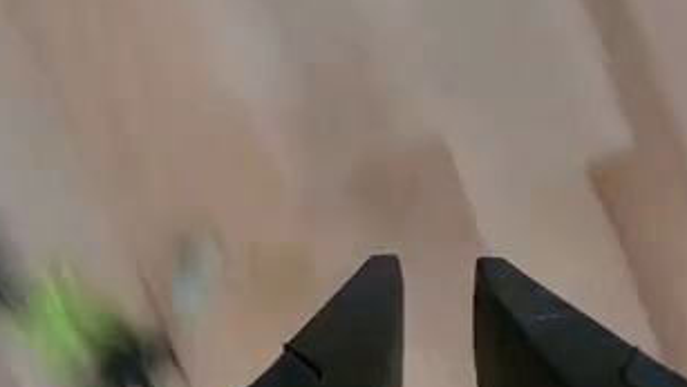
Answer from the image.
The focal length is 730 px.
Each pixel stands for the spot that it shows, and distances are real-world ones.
* **line length the spot at (229, 256) to the spot at (30, 182):** 5.6cm
* **the spot at (459, 133) camera distance:** 18.1cm
* **the spot at (229, 256) range from camera:** 19.3cm
* **the spot at (377, 215) depth value:** 18.7cm
